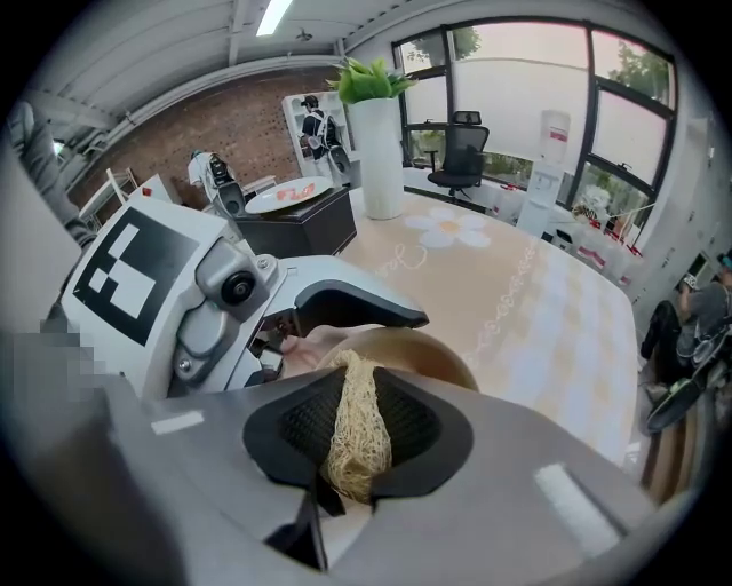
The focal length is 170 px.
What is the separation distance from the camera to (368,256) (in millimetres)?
291

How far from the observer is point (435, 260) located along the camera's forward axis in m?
0.26

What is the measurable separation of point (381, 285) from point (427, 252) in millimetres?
186

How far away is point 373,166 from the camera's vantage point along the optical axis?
304 millimetres

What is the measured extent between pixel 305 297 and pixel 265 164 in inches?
141.39

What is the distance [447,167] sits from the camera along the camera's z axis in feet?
5.75

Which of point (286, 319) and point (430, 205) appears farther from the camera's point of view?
point (430, 205)

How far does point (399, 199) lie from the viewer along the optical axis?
35.7 cm

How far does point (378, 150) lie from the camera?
27.9cm

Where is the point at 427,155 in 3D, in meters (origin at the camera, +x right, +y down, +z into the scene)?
(1.037, -2.175, 2.357)

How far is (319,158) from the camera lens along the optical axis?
209.8 cm

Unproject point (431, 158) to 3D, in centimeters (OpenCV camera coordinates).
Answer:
(76.3, -145.4, 162.2)

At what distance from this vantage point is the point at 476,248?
266 mm

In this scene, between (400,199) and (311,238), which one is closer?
(311,238)

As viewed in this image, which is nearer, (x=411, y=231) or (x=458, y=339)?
(x=458, y=339)

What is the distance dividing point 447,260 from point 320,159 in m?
2.68

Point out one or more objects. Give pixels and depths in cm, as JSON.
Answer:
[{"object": "tan bowl", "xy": [440, 353], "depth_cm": 11.9}, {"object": "white vase", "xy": [376, 137], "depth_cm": 26.2}]

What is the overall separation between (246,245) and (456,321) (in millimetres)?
501
